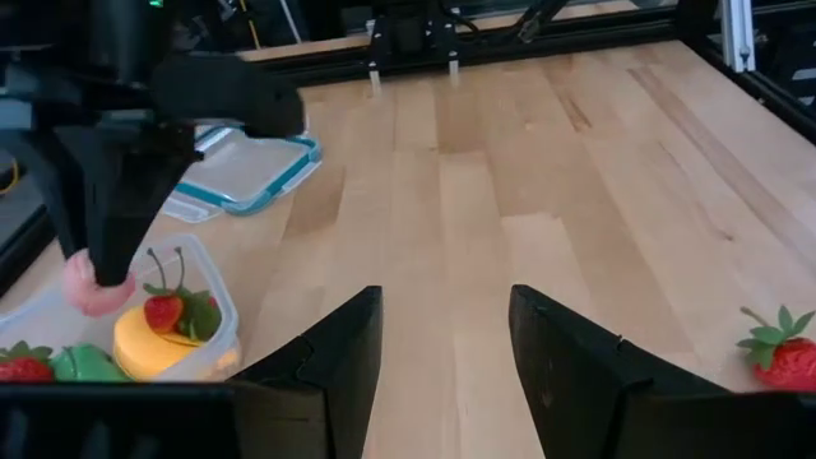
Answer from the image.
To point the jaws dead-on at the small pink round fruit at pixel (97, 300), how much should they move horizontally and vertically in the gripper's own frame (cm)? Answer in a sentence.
Aligning the claw with the small pink round fruit at pixel (97, 300) in the gripper's frame takes 16 cm left and 4 cm down.
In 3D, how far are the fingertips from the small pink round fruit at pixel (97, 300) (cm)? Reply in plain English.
Distance from the fingertips to the small pink round fruit at pixel (97, 300): 19 cm.
